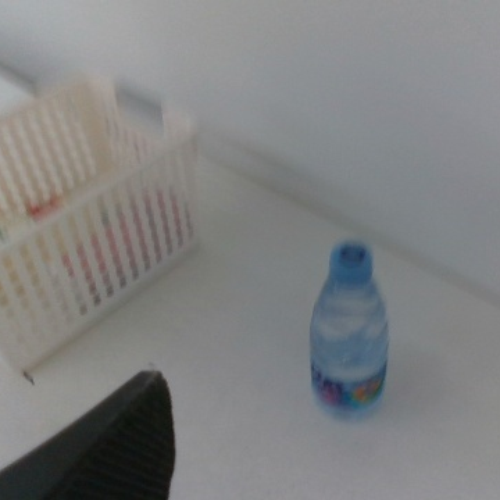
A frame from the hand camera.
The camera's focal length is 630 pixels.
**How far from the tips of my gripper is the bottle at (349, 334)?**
35.4 cm

